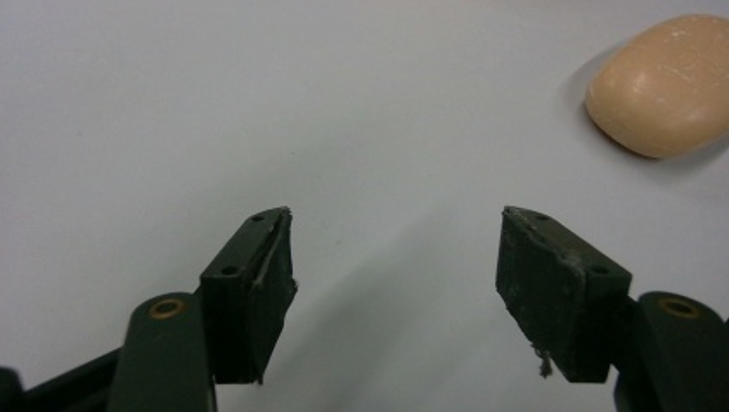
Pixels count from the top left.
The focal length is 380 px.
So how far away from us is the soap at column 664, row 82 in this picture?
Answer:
The depth is 16.2 cm.
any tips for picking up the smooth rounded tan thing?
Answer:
Close slowly around its sides with a gentle, centred grip, since its smooth curved surface could slip out.
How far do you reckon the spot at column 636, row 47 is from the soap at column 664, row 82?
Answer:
About 2.2 cm.
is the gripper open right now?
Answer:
Yes, there's a clear gap between the two fingers.
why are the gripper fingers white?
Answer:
They aren't white, the gripper fingers are black or very dark.
